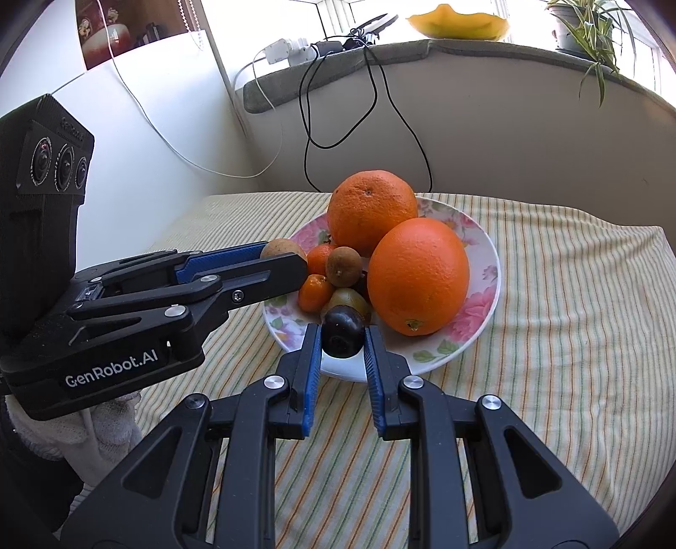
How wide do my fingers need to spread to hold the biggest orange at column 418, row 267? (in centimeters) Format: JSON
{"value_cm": 6.5}
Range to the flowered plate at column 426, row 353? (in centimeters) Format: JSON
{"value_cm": 13.3}
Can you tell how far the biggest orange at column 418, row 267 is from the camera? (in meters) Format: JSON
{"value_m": 0.129}
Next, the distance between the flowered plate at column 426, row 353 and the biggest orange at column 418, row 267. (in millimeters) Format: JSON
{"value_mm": 48}
